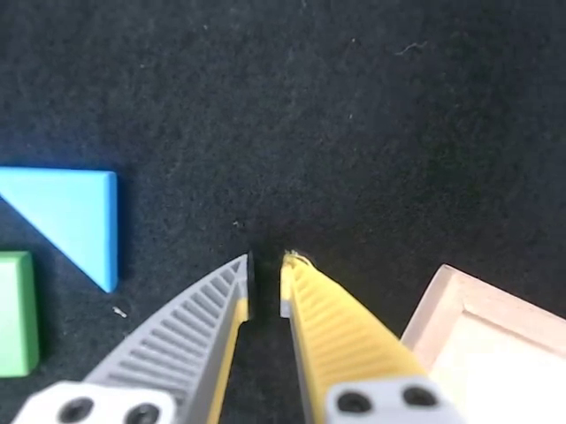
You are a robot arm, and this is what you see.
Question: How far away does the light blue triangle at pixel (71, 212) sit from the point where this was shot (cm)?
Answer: Approximately 11.0 cm.

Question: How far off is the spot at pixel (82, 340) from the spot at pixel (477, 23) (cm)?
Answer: Approximately 15.3 cm.

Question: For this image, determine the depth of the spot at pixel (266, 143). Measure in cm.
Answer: Approximately 12.1 cm.

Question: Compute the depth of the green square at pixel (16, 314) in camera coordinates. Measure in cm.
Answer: Approximately 11.2 cm.

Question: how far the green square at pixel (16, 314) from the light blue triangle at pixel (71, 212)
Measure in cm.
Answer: Approximately 3.3 cm.

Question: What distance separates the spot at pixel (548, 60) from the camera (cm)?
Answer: Approximately 12.4 cm.

